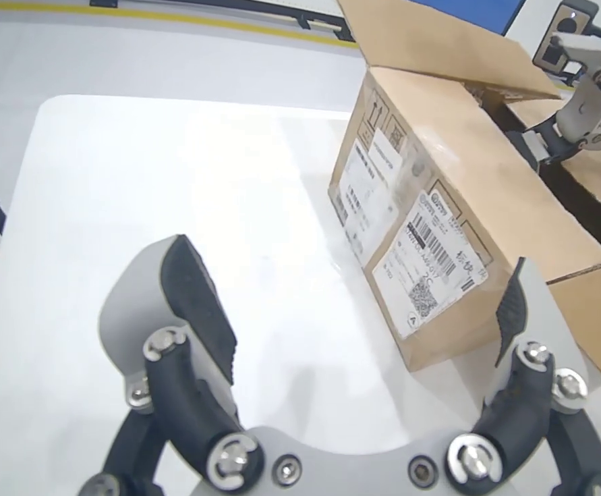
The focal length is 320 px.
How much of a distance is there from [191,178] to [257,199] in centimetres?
7.6

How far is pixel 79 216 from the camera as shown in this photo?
12.94 inches

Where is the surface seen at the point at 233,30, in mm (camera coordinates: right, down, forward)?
(-424, -1350, 2031)

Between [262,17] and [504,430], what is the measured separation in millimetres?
2607

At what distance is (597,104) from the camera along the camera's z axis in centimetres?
22.1

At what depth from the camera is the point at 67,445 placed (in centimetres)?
22.5

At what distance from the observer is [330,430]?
0.25 m

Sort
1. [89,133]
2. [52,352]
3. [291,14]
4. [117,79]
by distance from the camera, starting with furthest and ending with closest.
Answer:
[291,14]
[117,79]
[89,133]
[52,352]

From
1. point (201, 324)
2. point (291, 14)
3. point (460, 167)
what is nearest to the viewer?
point (201, 324)

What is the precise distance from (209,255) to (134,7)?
235.2 centimetres

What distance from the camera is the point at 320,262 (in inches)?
13.56

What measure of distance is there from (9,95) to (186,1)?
45.94 inches

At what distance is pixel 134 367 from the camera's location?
8.7 centimetres

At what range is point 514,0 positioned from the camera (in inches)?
88.22

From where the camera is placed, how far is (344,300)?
0.32 meters

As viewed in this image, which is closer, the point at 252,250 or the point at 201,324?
the point at 201,324

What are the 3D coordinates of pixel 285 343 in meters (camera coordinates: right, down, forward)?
(-0.012, 0.083, 0.288)

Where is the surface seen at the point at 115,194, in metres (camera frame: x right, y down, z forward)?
(-0.185, -0.054, 0.350)

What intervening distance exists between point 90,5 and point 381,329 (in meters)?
2.52

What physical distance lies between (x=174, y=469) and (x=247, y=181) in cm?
28.4

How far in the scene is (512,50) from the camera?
0.38 m

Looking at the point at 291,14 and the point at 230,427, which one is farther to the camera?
the point at 291,14

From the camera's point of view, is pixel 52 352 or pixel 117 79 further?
pixel 117 79
